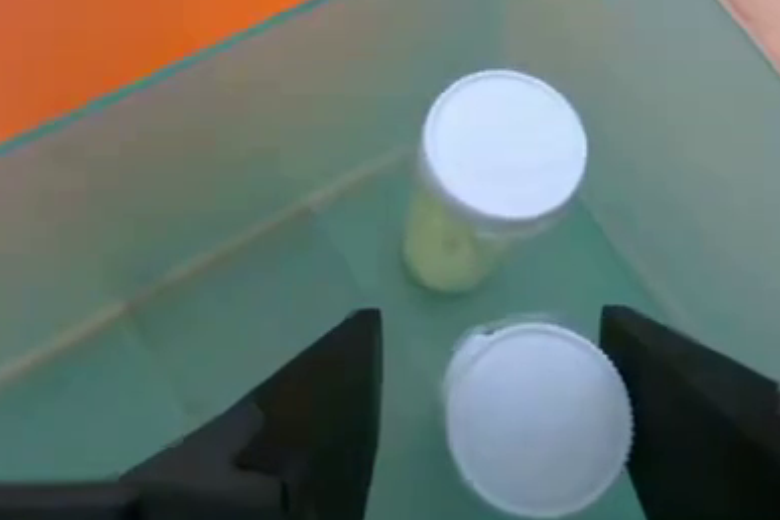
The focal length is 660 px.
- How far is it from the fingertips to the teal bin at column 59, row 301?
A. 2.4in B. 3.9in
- B
